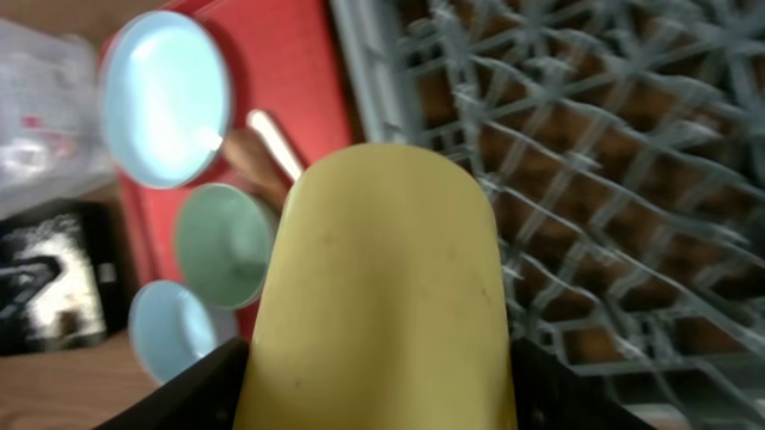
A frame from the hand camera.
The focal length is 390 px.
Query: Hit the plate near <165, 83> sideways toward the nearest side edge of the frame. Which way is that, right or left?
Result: left
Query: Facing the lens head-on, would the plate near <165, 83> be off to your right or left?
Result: right
